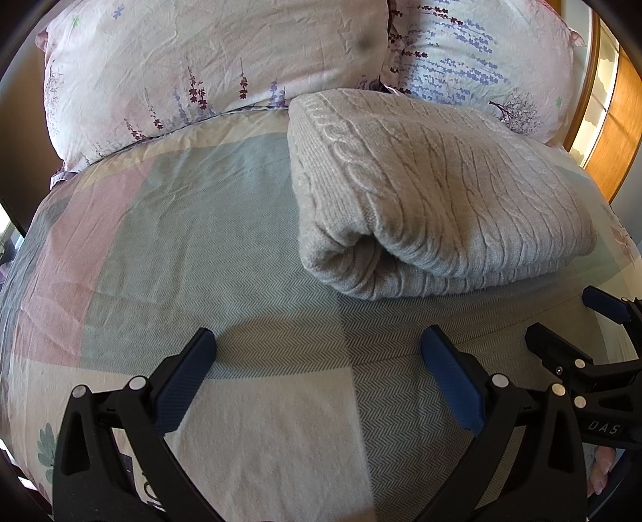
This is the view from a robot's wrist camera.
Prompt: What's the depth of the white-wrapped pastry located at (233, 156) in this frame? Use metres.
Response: This photo doesn't show any white-wrapped pastry.

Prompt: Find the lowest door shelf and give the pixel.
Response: I don't see the lowest door shelf anywhere in the frame.

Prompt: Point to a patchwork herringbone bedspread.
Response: (201, 249)

